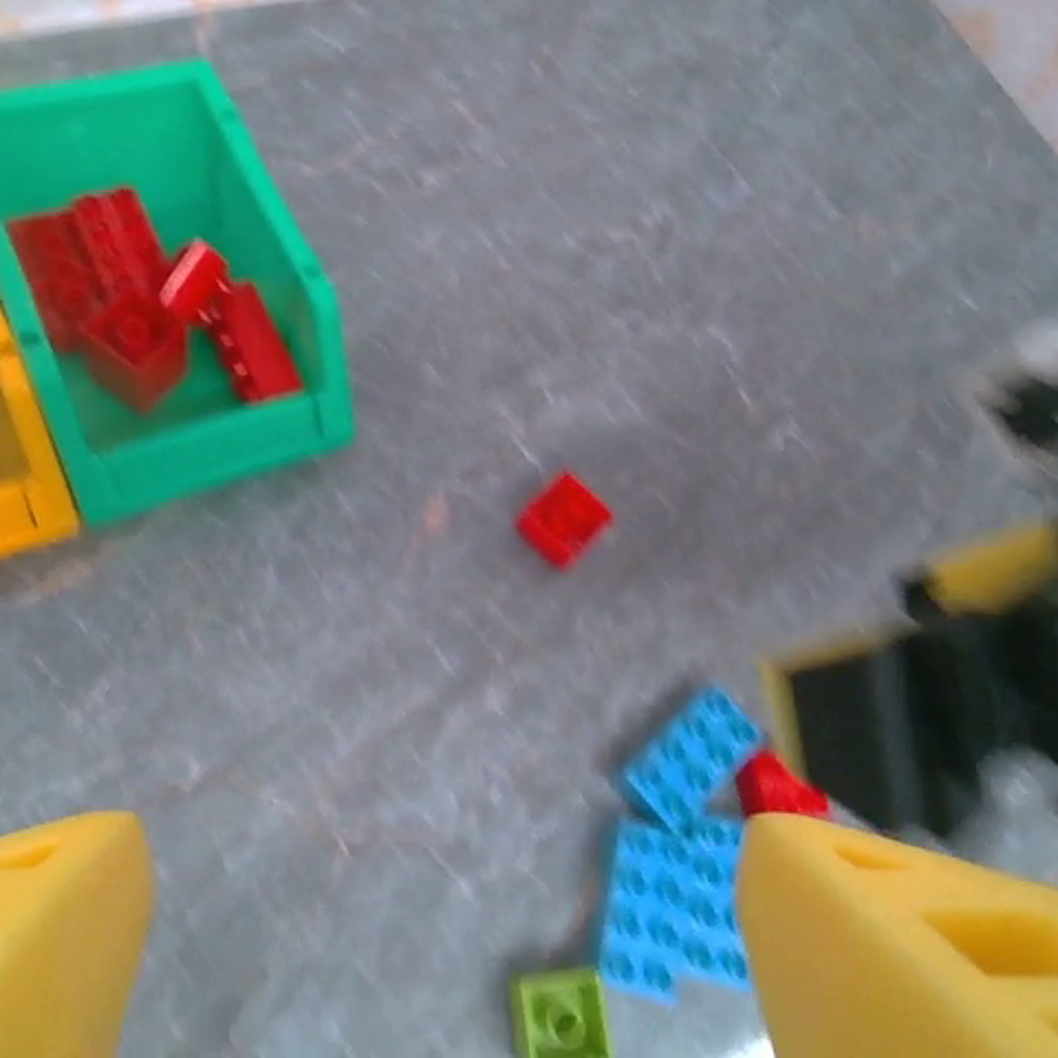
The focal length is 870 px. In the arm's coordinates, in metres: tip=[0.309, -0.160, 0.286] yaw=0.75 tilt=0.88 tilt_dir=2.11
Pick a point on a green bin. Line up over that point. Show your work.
Green bin: at (210, 452)
Spot straight below the gripper: (281, 889)
Offset right in the picture ≈ -0.042 m
Offset up in the picture ≈ 0.168 m
Picture right, in the arm's axes = (cos(yaw), sin(yaw)) = (cos(0.75), sin(0.75)) = (0.732, 0.682)
Picture up, in the arm's axes = (-sin(yaw), cos(yaw)) = (-0.682, 0.732)
Move = offset right × picture right + offset up × picture up = -0.042 × (0.732, 0.682) + 0.168 × (-0.682, 0.732) = (-0.145, 0.094) m
New position = tip + move = (0.309, -0.160) + (-0.145, 0.094) = (0.164, -0.066) m
Distance to move = √((-0.145)² + 0.094²) = 0.173 m
Lined up before the move (within 0.02 m)? 0.173 ≥ 0.02, so no
